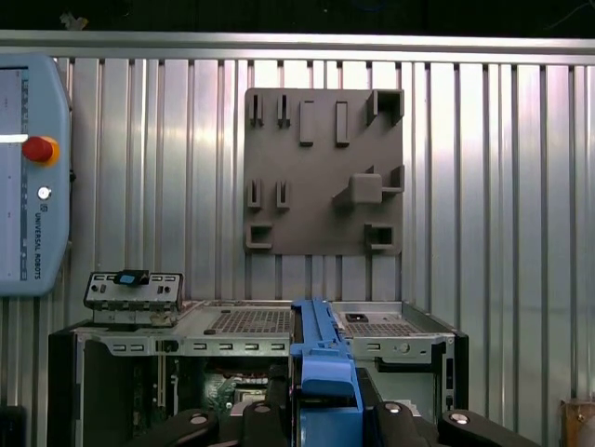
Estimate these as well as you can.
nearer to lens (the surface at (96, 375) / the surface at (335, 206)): The surface at (96, 375).
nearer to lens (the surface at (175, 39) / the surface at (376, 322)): The surface at (376, 322).
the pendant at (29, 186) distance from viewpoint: 0.438 m.
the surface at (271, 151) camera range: 0.478 m.
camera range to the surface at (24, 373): 0.475 m.
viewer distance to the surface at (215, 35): 0.487 m.
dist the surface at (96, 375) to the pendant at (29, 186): 0.250 m.
